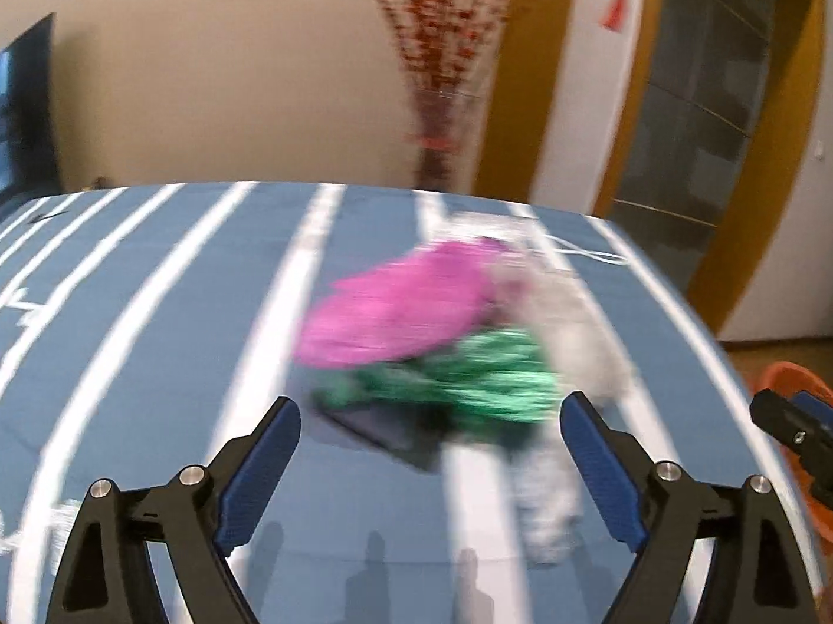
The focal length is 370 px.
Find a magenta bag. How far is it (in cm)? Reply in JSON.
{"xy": [398, 306], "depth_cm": 19.2}
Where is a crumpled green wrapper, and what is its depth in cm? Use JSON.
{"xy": [492, 383], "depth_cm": 19.5}
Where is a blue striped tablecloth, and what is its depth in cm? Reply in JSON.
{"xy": [138, 294], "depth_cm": 24.6}
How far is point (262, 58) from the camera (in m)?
0.662
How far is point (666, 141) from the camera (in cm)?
112.8
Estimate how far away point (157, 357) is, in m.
0.202
